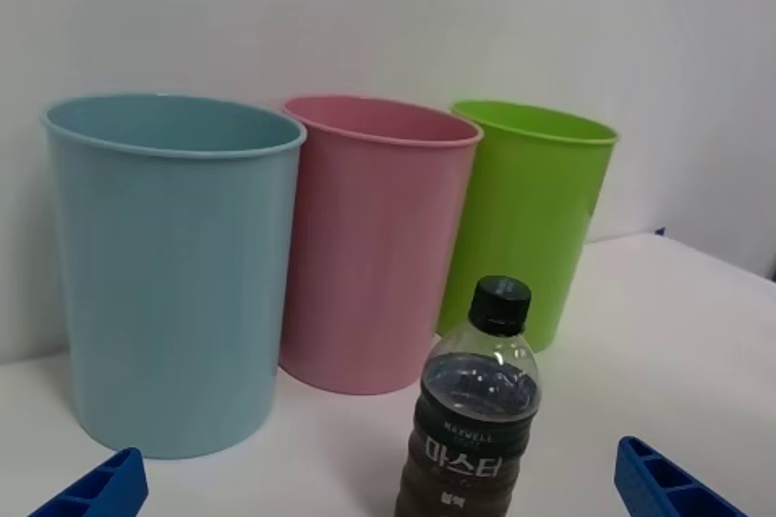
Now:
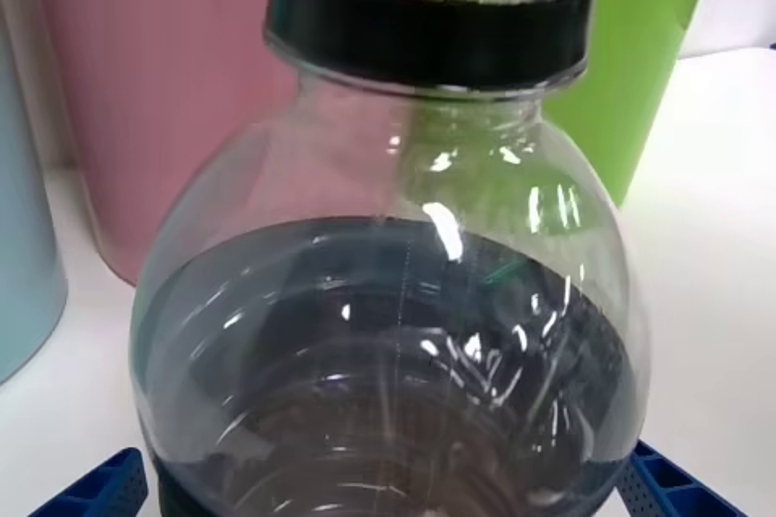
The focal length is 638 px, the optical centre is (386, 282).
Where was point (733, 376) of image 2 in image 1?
[605, 429]
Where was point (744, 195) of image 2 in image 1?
[623, 336]
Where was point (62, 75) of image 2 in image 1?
[292, 281]
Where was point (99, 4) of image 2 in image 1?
[327, 258]
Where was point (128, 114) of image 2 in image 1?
[327, 301]
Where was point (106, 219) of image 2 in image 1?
[295, 347]
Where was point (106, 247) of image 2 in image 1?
[288, 361]
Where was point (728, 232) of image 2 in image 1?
[611, 358]
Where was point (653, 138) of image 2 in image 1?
[572, 300]
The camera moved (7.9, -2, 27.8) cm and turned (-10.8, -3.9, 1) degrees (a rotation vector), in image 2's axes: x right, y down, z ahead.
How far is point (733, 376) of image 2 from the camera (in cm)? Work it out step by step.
Same point in image 1: (605, 429)
Lens distortion: small
Without the rotation = (605, 429) rotated by (10.8, 3.9, -1) degrees = (650, 304)
Disparity in x = 650 - 733 = -83 px
Pixels from centre = 650 - 386 = 264 px
Depth = (focal length × move right - pixels from centre × move ahead) / disparity = (638 × 7.9 - 264 × 27.8) / (-83) = (5040.2 - 7339.2) / (-83) = -2299 / (-83) = 27.7 cm
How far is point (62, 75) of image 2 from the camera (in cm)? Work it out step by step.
Same point in image 1: (292, 281)
Lens distortion: small
Without the rotation = (292, 281) rotated by (10.8, 3.9, -1) degrees = (334, 161)
Disparity in x = 334 - 62 = 272 px
Pixels from centre = 334 - 386 = -52 px
Depth = (focal length × move right - pixels from centre × move ahead) / disparity = (638 × 7.9 - (-52) × 27.8) / 272 = (5040.2 - (-1445.6)) / 272 = 6485.8 / 272 = 23.8 cm
